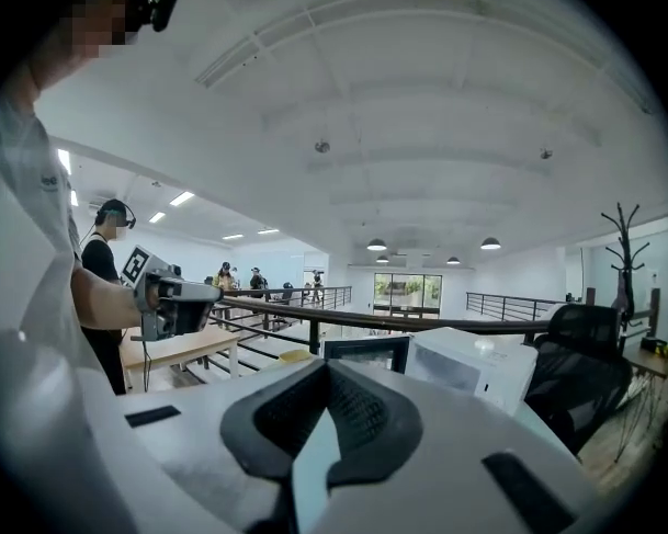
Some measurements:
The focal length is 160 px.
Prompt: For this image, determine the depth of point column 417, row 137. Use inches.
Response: 90 in, roughly.

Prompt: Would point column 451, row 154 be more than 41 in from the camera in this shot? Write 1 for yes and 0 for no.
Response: 1

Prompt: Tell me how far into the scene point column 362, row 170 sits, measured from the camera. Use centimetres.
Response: The depth is 340 cm.

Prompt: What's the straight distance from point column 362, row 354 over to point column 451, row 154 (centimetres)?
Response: Close to 383 cm.

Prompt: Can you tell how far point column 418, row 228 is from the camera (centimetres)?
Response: 574 cm, roughly.

